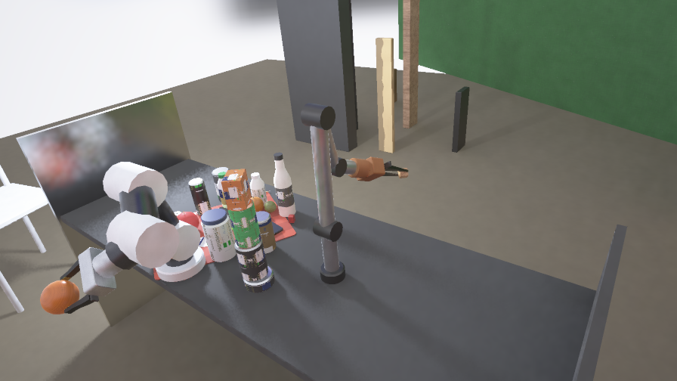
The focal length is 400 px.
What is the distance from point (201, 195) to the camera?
1.451m

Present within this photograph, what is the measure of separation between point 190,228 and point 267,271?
257 millimetres

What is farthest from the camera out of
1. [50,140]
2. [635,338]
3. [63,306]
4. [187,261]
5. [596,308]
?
[635,338]

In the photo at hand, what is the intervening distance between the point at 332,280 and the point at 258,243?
228 mm

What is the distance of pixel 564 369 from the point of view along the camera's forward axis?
2.769ft

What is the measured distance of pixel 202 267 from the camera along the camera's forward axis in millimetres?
1216

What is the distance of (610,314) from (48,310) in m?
1.991

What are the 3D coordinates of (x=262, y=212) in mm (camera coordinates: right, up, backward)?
(-234, -69, -1244)

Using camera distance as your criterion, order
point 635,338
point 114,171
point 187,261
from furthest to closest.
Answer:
point 635,338 → point 187,261 → point 114,171

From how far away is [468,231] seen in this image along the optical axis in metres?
2.291

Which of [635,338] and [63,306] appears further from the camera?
[635,338]

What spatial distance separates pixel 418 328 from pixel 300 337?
28.3 centimetres

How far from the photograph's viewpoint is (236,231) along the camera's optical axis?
103.0 centimetres

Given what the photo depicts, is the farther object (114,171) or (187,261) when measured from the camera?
(187,261)

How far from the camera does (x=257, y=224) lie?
1049 mm

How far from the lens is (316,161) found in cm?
96.1

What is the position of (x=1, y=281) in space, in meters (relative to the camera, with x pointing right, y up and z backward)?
(-1.584, -0.428, -1.903)

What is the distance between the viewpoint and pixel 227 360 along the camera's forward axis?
5.432 feet

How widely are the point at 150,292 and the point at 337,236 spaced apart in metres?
1.362

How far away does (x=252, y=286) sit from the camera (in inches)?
43.33

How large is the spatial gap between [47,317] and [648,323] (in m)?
2.690

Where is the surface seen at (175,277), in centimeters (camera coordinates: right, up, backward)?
(-47.0, -25.0, -116.7)

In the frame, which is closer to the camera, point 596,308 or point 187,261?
point 596,308
